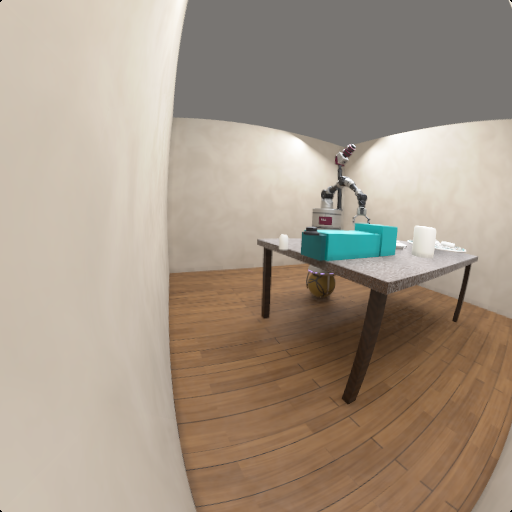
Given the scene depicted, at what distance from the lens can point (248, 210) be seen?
368.3 centimetres

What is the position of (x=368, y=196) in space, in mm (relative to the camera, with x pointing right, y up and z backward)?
(2214, 1171, -3778)

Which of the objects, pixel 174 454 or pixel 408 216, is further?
pixel 408 216

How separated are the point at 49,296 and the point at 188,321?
189.3 cm

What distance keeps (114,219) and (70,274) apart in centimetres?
19.9

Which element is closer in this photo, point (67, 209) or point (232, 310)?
point (67, 209)

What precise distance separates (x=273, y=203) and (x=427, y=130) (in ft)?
10.060

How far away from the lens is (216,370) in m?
1.239

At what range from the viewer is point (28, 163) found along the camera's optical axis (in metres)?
0.078

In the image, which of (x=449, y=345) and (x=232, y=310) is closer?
(x=449, y=345)

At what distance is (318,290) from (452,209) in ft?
7.888

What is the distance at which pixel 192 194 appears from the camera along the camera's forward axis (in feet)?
10.779

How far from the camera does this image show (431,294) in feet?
7.979

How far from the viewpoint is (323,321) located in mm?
1921

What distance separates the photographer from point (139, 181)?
0.567 metres

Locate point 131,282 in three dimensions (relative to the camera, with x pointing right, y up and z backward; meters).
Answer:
(-0.292, -0.062, -0.451)

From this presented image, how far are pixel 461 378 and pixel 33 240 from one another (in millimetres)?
1947

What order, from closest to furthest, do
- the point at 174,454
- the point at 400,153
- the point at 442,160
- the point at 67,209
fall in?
the point at 67,209 → the point at 174,454 → the point at 442,160 → the point at 400,153

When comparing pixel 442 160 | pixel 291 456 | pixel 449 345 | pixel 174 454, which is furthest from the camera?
pixel 442 160

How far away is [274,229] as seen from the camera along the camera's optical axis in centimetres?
393.1

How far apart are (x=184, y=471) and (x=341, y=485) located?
615 mm

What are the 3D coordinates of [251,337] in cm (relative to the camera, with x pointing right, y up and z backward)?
(-3.6, -65.3, -165.8)

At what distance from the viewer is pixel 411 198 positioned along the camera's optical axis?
9.436ft
